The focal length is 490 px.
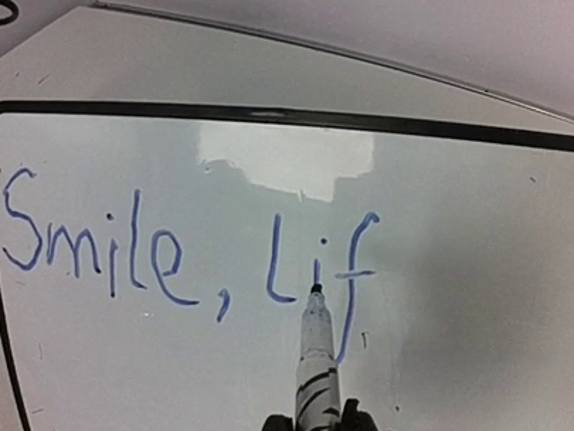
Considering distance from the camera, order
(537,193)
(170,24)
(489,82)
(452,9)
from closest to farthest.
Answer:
(537,193)
(452,9)
(489,82)
(170,24)

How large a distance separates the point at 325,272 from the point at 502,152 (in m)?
0.078

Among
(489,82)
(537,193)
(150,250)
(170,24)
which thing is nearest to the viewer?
(537,193)

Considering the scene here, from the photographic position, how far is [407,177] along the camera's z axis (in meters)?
0.166

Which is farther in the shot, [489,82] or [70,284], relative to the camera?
[489,82]

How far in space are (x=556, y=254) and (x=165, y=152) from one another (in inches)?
5.97

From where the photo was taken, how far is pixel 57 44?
2.185 feet

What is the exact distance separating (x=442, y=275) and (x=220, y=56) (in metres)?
0.500

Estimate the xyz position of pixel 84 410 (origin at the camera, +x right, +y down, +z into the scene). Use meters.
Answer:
(-0.107, 0.103, 0.229)

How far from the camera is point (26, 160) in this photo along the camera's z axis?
202mm

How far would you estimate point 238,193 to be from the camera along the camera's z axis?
0.179 m

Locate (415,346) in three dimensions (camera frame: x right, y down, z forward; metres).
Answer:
(0.049, 0.051, 0.178)

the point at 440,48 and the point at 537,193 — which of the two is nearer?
the point at 537,193

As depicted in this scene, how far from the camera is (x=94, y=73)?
1.949 ft

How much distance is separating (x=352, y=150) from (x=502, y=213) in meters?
0.058

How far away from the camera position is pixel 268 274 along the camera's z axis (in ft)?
0.607

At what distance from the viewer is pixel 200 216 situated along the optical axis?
185 mm

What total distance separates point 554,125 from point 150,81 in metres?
0.471

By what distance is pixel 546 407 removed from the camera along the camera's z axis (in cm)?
17.0

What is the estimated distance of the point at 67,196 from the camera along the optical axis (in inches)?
7.85

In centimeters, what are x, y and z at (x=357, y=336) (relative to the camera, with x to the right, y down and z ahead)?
(2.7, 4.7, 18.3)

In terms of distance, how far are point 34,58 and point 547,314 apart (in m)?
0.734

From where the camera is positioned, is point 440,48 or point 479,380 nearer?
point 479,380
